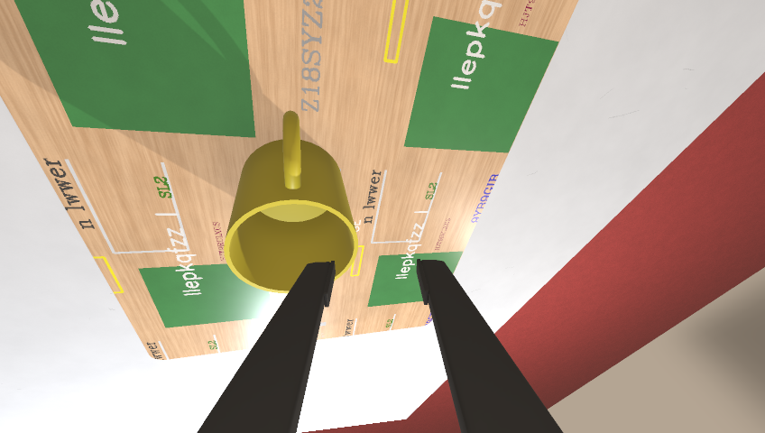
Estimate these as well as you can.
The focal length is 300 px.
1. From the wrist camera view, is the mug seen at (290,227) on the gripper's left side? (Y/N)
Y.
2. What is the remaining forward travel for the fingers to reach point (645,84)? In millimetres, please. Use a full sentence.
Only counting the approach direction, point (645,84) is forward of the fingertip plane by 227 millimetres.
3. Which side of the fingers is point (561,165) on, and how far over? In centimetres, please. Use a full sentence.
The lateral offset of point (561,165) from the gripper fingertips is 20.8 centimetres right.
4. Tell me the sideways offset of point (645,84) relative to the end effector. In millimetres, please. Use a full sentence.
Centering the tool tip on point (645,84) calls for a sideways translation of 265 millimetres right.
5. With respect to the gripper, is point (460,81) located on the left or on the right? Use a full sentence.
The lateral correction needed for point (460,81) is to the right.
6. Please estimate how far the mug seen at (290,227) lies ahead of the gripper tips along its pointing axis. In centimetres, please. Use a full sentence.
Moving straight along its axis, the tool tip reaches the level of the mug seen at (290,227) after 17.0 centimetres.
